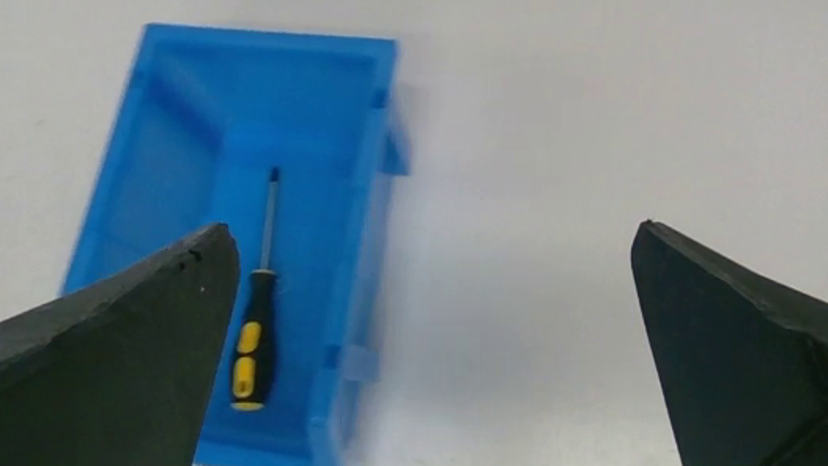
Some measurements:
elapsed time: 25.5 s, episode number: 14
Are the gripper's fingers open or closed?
Open, wide apart
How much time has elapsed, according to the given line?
The elapsed time is 25.5 s.
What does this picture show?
It shows a view between two dark gripper fingers of a pale surface with a blue bin on the left that holds a screwdriver with a black and yellow handle.
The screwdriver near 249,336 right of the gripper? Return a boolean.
false
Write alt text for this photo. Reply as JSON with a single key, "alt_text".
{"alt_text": "A black and yellow screwdriver lying in a blue plastic bin on a white surface, with two dark gripper fingers at the sides."}
